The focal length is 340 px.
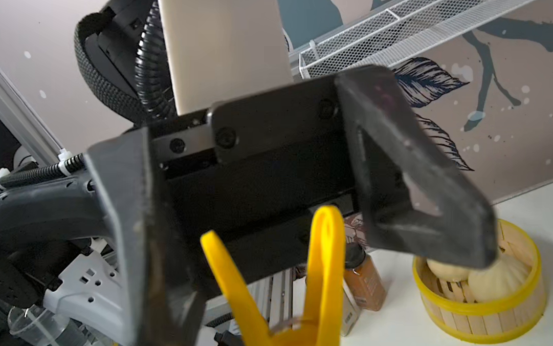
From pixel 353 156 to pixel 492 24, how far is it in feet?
1.834

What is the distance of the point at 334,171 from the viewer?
0.486 ft

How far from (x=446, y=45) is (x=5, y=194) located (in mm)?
621

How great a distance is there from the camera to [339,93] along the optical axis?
13.7cm

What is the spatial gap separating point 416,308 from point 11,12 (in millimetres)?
777

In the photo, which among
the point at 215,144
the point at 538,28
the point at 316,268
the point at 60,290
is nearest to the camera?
the point at 316,268

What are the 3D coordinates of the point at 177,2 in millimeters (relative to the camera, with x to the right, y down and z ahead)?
(-35, -57, 129)

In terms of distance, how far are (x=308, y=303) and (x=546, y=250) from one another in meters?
0.570

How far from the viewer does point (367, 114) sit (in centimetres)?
12.1

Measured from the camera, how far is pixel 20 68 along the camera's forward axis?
626 millimetres

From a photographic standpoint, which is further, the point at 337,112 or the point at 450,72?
the point at 450,72

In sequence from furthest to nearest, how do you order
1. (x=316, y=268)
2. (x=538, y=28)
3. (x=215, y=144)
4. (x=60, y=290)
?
(x=538, y=28)
(x=60, y=290)
(x=215, y=144)
(x=316, y=268)

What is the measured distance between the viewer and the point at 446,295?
47.9 cm

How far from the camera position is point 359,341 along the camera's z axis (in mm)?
522

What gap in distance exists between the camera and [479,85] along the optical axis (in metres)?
0.586

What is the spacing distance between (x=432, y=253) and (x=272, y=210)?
65 mm

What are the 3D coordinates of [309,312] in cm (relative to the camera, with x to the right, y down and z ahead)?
(0.9, 3.3, 8.6)

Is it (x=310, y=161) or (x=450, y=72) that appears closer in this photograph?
(x=310, y=161)

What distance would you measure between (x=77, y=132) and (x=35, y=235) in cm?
38.6

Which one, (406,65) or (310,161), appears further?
(406,65)

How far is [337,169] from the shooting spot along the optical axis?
0.485 feet

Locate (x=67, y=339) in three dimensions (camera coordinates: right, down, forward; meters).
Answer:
(-0.497, 0.374, 0.846)

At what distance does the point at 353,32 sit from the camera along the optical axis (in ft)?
1.715
